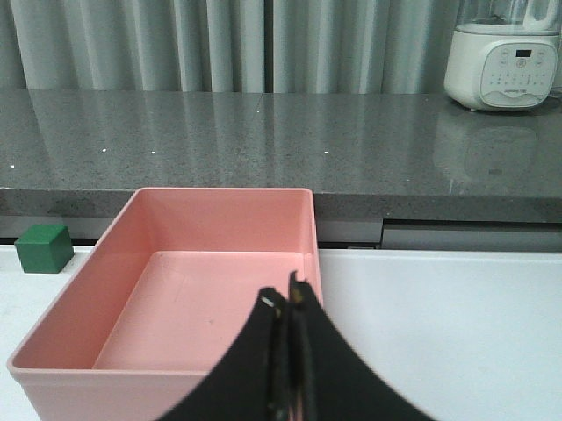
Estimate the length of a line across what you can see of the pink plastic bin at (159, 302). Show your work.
Physical span: about 37.8 cm
Edge pixels: (25, 392), (304, 189)
Span in pixels = sqrt((304 - 25)^2 + (392 - 189)^2) = 345 px
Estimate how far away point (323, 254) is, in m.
0.628
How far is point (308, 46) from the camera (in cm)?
113.3
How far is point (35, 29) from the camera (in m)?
1.129
